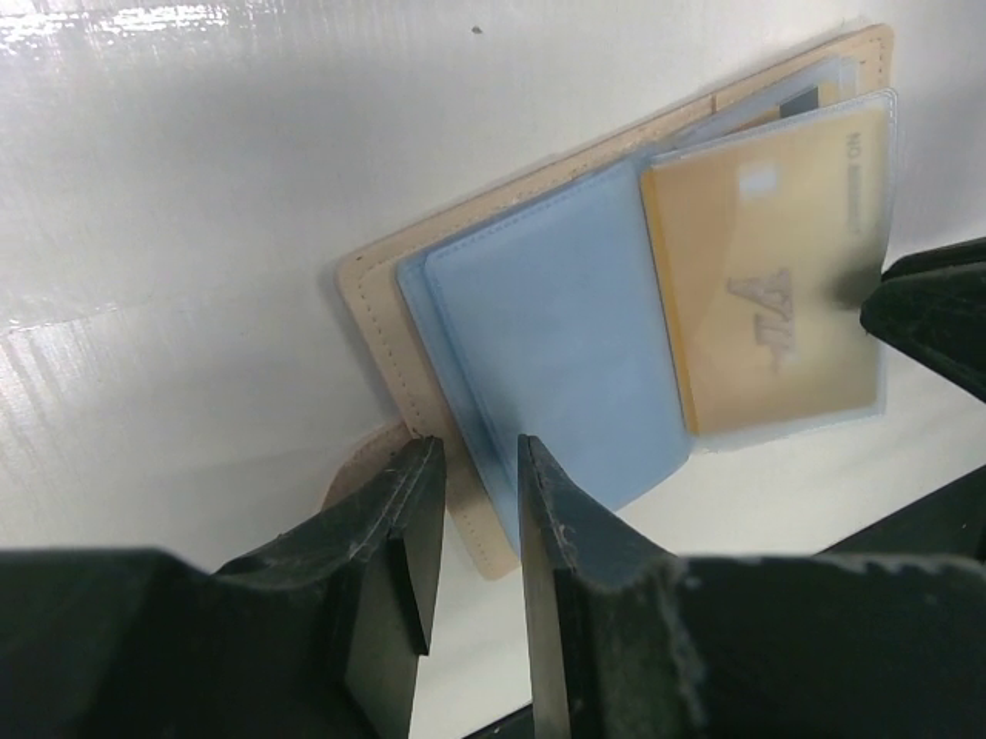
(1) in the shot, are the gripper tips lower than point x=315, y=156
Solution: Yes.
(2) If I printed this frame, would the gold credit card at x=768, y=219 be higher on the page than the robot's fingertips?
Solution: Yes.
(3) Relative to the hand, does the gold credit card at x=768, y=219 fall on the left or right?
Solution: My answer: right.
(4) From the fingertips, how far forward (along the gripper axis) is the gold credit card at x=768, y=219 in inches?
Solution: 1.7 inches or so.
